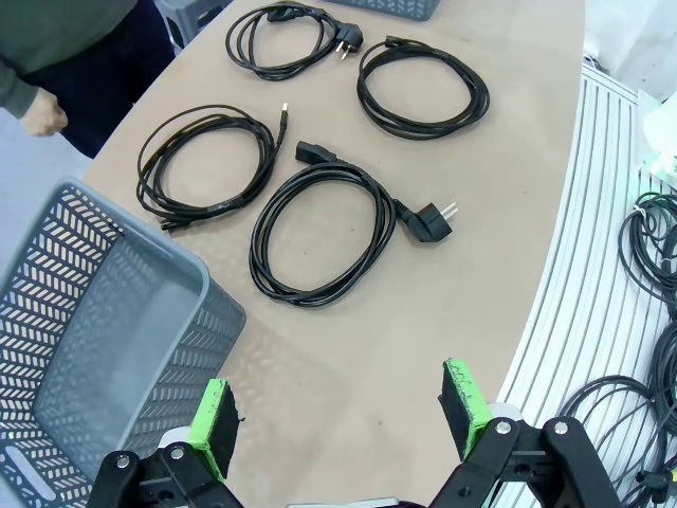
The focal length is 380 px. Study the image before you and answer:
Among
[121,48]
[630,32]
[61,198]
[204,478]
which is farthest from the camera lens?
[630,32]

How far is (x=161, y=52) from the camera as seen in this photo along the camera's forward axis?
71.5 centimetres

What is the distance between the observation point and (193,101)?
47.4 cm

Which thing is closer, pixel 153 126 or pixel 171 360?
pixel 171 360

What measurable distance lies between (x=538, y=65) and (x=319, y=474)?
60.1 centimetres

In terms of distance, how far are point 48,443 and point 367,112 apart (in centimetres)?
56.4

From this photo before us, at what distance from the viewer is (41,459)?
0.944 ft

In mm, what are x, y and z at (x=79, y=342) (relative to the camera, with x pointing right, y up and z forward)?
(-310, -100, 379)

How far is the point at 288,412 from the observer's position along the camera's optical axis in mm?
350

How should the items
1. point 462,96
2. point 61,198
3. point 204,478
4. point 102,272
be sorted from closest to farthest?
point 204,478
point 61,198
point 102,272
point 462,96

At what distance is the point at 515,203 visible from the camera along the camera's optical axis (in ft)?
1.308

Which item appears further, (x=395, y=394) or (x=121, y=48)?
(x=121, y=48)

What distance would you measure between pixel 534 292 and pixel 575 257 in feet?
0.754

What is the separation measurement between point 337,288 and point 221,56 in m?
0.391

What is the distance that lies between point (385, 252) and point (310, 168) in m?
0.123

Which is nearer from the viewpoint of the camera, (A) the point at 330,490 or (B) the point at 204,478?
(B) the point at 204,478

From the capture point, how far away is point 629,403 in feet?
1.451

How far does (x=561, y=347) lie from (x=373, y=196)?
359 mm

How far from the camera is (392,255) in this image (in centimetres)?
39.0

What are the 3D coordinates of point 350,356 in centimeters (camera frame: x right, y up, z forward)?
(1.2, -9.4, 36.3)

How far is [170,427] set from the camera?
299 millimetres

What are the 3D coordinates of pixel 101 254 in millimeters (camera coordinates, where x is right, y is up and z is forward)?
(-286, 5, 401)

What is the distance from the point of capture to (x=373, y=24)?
49.6cm
